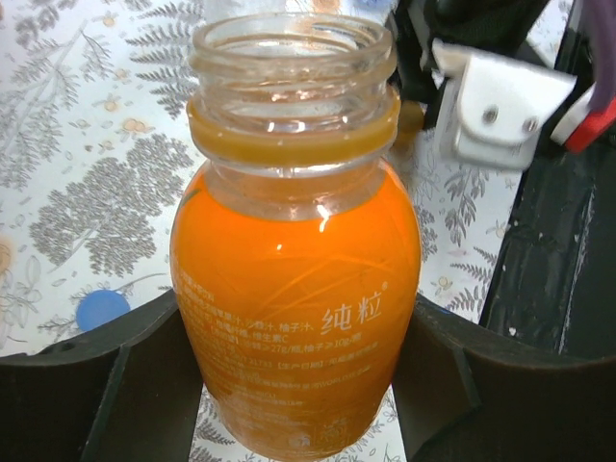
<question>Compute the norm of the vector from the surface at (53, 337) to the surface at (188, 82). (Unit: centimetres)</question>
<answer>22.6</answer>
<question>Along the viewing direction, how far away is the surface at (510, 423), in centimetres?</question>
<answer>6.0</answer>
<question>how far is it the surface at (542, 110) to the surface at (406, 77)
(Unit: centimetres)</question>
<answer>8.0</answer>
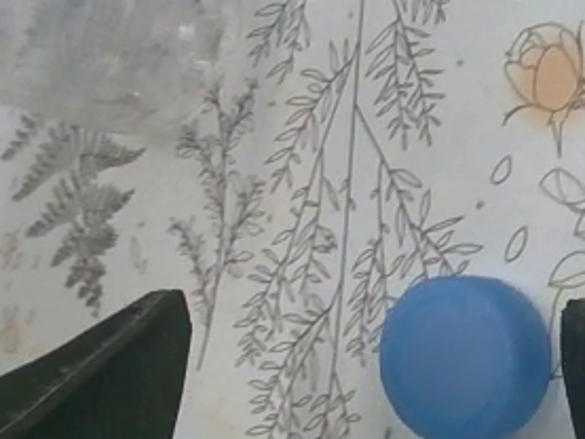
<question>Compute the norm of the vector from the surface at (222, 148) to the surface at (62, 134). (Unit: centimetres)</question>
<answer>8.5</answer>
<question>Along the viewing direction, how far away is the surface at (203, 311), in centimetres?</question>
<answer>22.4</answer>
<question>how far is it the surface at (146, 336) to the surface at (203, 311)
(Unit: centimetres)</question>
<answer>9.1</answer>
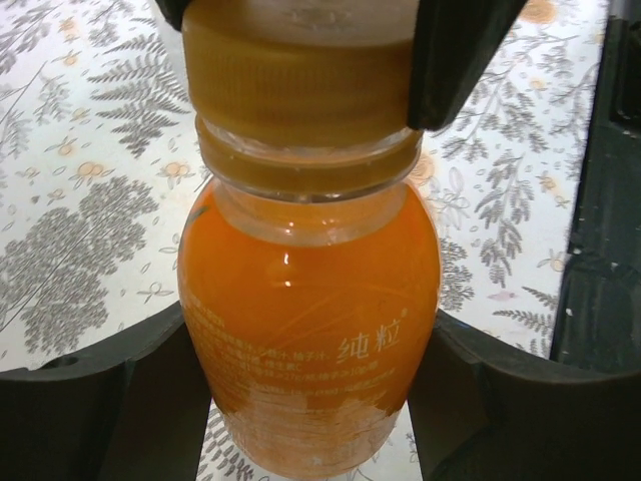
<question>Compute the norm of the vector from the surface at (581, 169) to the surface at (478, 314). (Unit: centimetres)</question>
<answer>14.9</answer>
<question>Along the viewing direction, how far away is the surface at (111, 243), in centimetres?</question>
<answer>25.0</answer>
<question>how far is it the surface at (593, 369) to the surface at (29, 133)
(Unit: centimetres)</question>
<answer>40.8</answer>
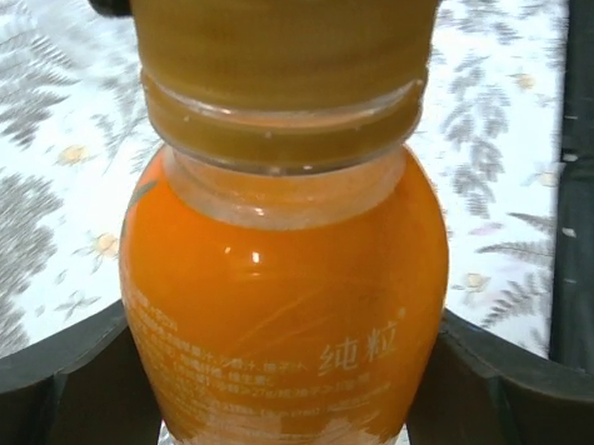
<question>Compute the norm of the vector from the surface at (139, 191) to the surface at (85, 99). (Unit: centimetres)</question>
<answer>24.6</answer>
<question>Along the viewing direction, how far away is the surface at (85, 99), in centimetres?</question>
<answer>29.4</answer>
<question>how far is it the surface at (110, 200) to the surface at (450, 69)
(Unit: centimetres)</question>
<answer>21.2</answer>
